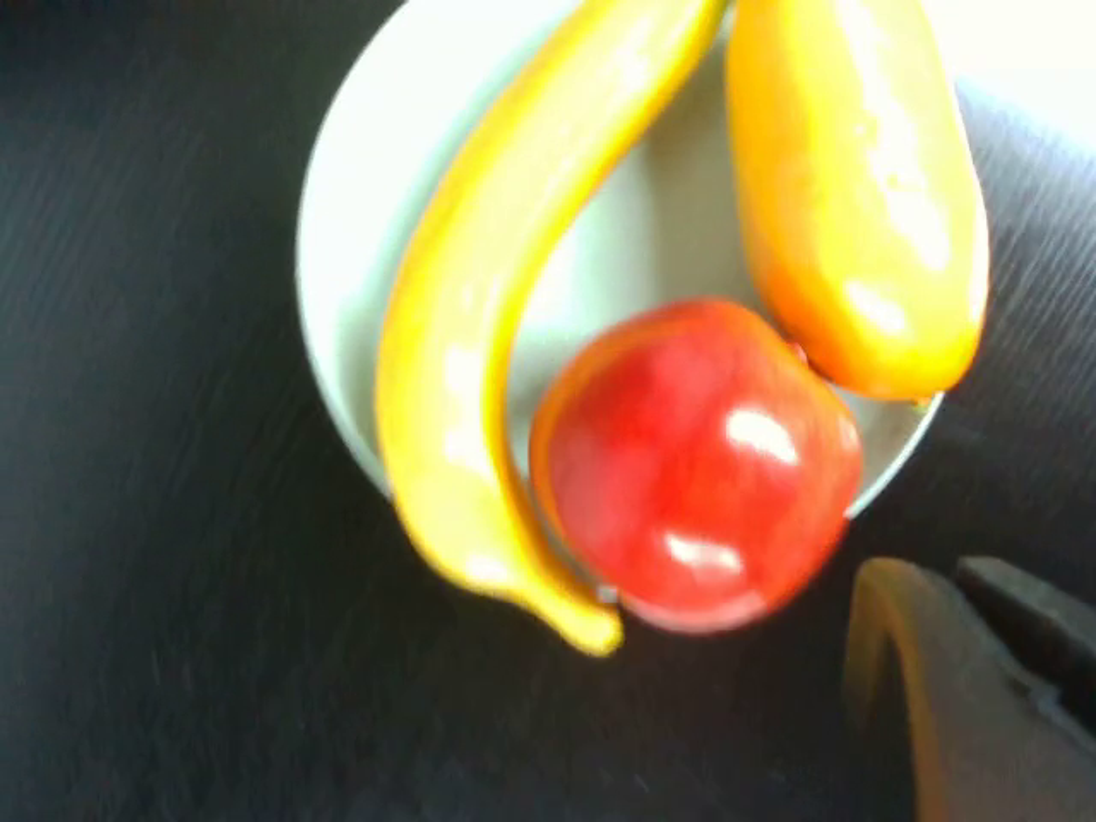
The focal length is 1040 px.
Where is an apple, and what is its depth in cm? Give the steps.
Position in the image: (694, 464)
Edges: (591, 570), (801, 360)
Size in pixels = √((801 − 591)² + (570 − 360)²) = 297 px
Real size ≈ 7.1 cm
Distance = focal length × real size ÷ size in pixels = 1040 × 7.1 ÷ 297 = 24.9 cm
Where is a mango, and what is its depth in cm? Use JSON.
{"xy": [857, 190], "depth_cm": 23.6}
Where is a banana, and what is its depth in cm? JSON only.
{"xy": [471, 343], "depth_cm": 27.4}
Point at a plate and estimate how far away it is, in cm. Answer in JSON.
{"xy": [345, 190], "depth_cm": 28.9}
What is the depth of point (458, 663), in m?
0.314
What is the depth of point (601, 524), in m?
0.248
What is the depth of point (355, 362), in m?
0.294
